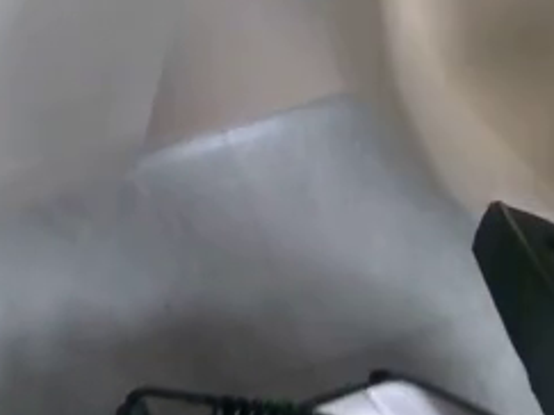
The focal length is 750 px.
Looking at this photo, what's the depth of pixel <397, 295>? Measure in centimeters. The range from the camera to pixel <397, 295> is 82.6 centimeters.
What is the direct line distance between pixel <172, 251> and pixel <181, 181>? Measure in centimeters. The segment joining pixel <172, 251> and pixel <181, 181> has a length of 7.8 centimeters.
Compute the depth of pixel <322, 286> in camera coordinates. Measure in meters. The z-distance from the camera to pixel <322, 286> is 0.805 meters.
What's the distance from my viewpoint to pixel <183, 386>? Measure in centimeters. The camera sees pixel <183, 386> at a depth of 73.4 centimeters.
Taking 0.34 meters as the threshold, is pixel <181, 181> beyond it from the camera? yep
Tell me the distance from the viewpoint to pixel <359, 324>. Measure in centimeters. Pixel <359, 324> appears at a camera distance of 80.4 centimeters.
